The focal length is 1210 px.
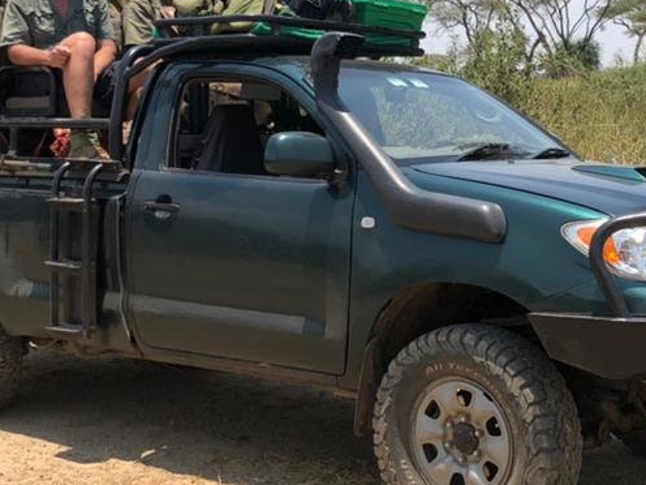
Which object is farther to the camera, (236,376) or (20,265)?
(236,376)

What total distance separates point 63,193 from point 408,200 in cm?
201

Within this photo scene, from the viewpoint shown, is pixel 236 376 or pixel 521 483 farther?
pixel 236 376

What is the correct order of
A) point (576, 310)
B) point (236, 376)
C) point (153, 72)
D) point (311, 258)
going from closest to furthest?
point (576, 310) → point (311, 258) → point (153, 72) → point (236, 376)

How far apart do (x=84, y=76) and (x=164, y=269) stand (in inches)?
66.0

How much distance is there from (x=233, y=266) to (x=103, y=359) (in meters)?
2.80

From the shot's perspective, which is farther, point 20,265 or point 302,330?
point 20,265

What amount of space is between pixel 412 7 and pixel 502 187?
2.24m

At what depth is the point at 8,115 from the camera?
7.00 meters

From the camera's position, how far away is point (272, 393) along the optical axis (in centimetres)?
698

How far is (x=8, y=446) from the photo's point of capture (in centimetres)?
605

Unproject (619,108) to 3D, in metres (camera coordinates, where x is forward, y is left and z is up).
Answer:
(15.06, -3.73, 1.68)

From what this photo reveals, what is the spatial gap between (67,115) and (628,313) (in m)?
3.80

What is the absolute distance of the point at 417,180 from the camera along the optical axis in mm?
4648

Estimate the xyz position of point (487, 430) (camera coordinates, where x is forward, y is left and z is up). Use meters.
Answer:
(4.39, -0.59, -0.67)

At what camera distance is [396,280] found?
4596 millimetres

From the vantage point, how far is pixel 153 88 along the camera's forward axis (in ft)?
18.8

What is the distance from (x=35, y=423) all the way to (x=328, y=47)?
9.10 ft

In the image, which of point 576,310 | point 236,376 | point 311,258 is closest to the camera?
point 576,310

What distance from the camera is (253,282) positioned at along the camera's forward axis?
16.7 ft

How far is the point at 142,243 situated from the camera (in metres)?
5.50

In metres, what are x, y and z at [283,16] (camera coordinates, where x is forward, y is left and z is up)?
(5.33, 0.18, 1.00)

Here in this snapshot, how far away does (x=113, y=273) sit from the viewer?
5.68m
